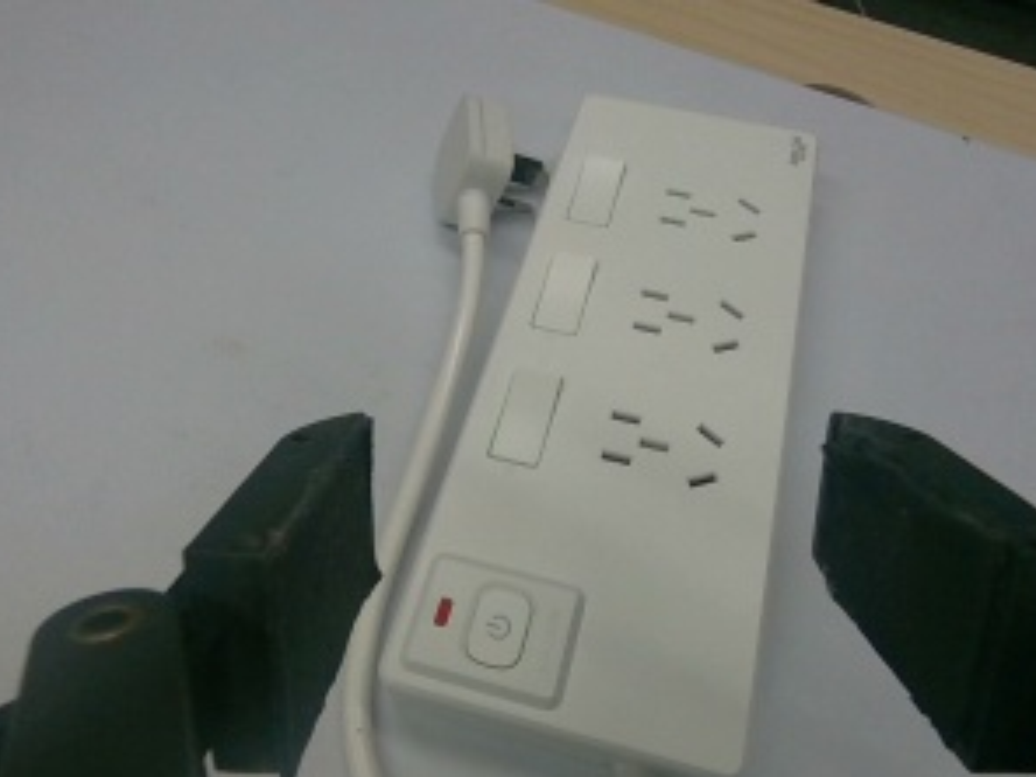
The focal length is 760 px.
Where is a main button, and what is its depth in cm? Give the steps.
Position in the image: (488, 631)
Edges: (489, 667), (509, 589)
Apparent span = √((509 − 489)² + (667 − 589)²) = 81 px
True span ≈ 1.9 cm
Depth = focal length × true span ÷ apparent span = 760 × 1.9 ÷ 81 = 17.8 cm
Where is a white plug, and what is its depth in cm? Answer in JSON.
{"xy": [474, 145], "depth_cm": 25.0}
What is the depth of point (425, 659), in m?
0.176
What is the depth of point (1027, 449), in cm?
23.4
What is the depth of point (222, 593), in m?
0.068
